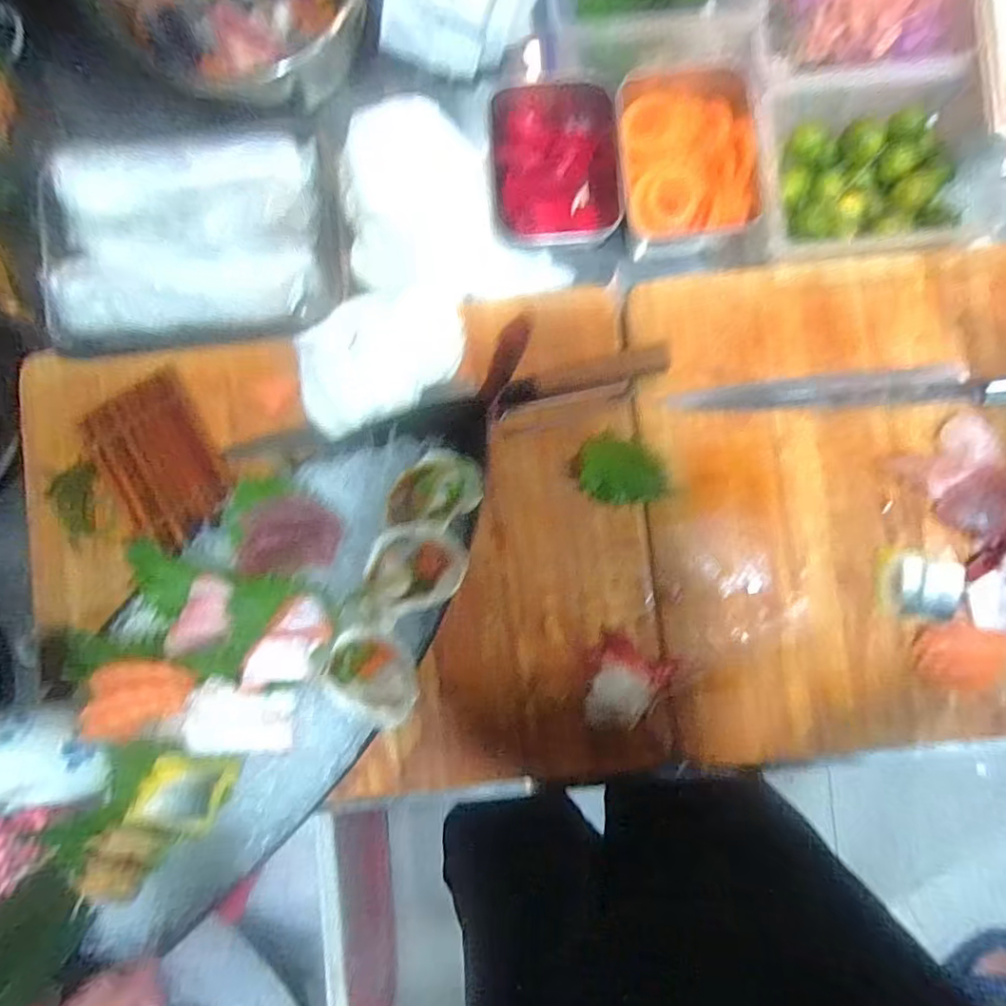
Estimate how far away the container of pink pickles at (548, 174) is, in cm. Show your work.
Edges: (557, 80), (556, 246)
Actual size ≈ 14.1 cm
Apparent size = √((557 − 556)² + (246 − 80)²) = 166 px
Focal length ≈ 580 px
Distance from the camera = focal length × actual size / apparent size = 580 × 14.1 / 166 = 49.3 cm
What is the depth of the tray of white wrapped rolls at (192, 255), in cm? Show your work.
Edges: (39, 240), (345, 240)
Actual size ≈ 25.2 cm
Apparent size = 345 − 39 = 306 px
Distance from the camera = focal length × actual size / apparent size = 580 × 25.2 / 306 = 47.8 cm
